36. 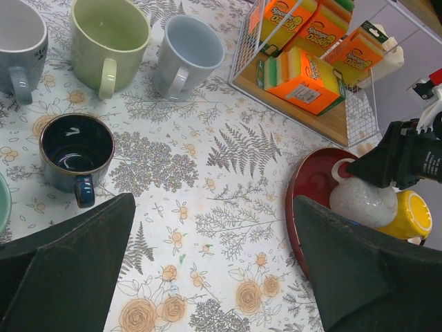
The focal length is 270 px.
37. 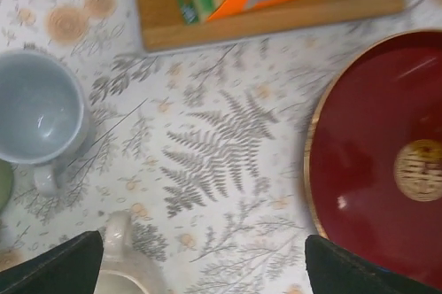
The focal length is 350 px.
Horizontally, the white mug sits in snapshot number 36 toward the right.
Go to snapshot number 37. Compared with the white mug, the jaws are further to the right in the image.
